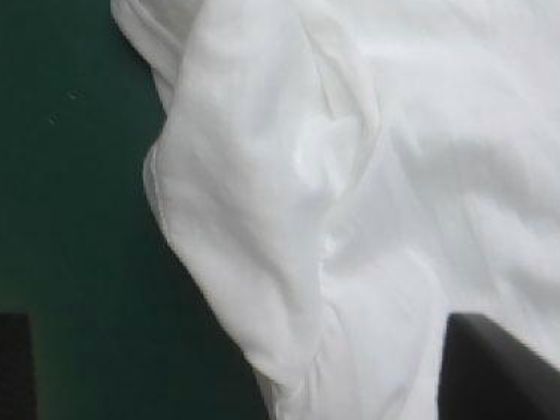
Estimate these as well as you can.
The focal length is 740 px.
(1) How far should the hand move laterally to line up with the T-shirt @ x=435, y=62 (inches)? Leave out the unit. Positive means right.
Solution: +3.3
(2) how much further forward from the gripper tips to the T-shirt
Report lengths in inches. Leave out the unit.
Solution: 8.0
